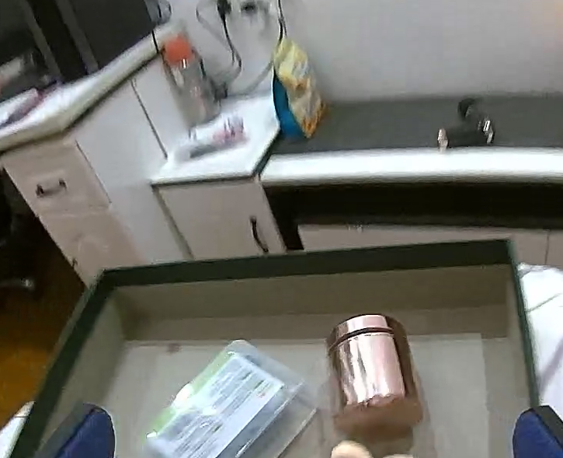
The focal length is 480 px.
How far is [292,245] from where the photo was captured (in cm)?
122.3

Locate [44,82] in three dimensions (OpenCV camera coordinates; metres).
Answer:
(-0.678, -0.429, 1.212)

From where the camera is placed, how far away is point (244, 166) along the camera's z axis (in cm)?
110.1

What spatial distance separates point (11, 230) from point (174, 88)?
95.9cm

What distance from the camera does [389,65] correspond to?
3.891 ft

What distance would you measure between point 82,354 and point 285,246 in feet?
3.050

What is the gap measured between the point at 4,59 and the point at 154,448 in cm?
158.1

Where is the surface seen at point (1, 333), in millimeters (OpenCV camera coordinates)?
(-1121, 384, 1639)

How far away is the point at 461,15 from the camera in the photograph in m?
1.028

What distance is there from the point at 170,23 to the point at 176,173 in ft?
1.527

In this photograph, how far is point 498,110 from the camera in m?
1.053

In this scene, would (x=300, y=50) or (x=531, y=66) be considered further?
(x=300, y=50)

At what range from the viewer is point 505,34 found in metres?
1.015

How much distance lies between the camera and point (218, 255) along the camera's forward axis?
4.315 feet

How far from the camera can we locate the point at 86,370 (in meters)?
0.301

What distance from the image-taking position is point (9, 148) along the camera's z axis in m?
1.055

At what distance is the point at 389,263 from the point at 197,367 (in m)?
0.145

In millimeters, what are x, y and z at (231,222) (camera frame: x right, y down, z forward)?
(-128, -16, 1210)

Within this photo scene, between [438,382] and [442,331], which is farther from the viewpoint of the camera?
[442,331]

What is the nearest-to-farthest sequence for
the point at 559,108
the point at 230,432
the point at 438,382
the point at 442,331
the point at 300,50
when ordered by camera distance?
the point at 230,432 → the point at 438,382 → the point at 442,331 → the point at 559,108 → the point at 300,50

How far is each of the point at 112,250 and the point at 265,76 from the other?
0.634 m

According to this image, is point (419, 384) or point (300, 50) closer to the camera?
point (419, 384)

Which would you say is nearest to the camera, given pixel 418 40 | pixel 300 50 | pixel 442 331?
pixel 442 331
